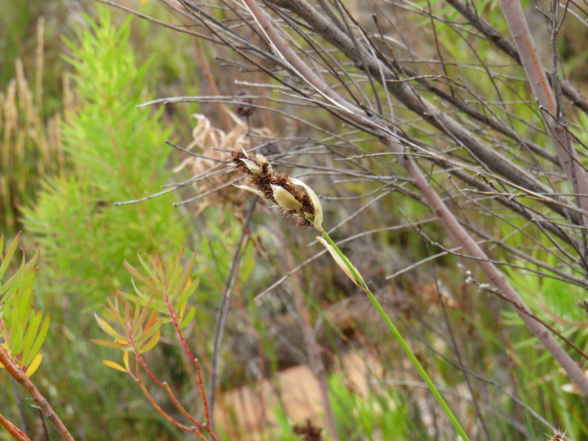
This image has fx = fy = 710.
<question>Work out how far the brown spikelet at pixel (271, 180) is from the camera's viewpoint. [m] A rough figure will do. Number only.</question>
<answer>0.36</answer>
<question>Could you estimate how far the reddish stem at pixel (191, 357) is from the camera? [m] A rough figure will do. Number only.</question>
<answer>0.41</answer>
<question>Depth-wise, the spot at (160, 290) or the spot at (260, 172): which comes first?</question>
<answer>spot at (260, 172)</answer>
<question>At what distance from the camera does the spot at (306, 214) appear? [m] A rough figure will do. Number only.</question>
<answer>0.36</answer>
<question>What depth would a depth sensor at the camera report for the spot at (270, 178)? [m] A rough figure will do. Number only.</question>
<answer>0.36</answer>
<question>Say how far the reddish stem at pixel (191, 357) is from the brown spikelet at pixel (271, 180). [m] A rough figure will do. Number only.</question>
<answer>0.12</answer>
